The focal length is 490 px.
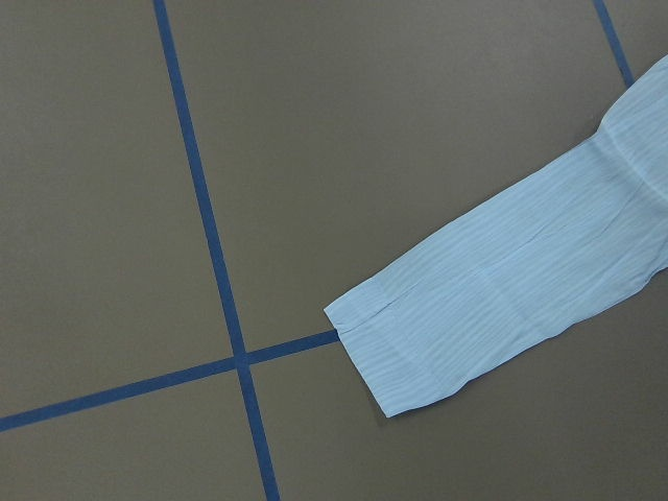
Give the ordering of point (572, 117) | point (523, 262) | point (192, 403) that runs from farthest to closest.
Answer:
1. point (572, 117)
2. point (523, 262)
3. point (192, 403)

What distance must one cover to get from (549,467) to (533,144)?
268 millimetres

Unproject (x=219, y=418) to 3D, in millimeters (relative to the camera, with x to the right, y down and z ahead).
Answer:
(-88, 126, 373)

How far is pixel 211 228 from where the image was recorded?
397mm

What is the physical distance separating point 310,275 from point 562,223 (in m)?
0.219

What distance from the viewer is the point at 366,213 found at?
407 millimetres

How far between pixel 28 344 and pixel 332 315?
0.236 m

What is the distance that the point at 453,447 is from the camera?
1.243 ft

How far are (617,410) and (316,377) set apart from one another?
9.63 inches

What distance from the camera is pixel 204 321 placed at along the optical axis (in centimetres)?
38.4

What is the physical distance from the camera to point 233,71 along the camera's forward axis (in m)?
0.421

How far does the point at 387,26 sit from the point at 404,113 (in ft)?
0.276

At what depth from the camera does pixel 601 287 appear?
40.7cm

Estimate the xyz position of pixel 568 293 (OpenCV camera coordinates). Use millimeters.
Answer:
(195, 34, 404)

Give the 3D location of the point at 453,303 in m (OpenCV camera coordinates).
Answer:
(0.097, 0.041, 0.397)

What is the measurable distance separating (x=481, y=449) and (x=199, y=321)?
24.3 centimetres

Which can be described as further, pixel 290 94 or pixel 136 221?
pixel 290 94

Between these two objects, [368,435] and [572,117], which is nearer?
[368,435]

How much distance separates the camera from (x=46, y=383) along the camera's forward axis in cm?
36.9

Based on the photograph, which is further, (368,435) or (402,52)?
(402,52)

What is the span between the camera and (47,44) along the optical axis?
0.416 m

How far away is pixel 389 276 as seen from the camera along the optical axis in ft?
1.303

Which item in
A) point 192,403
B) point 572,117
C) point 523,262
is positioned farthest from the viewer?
point 572,117
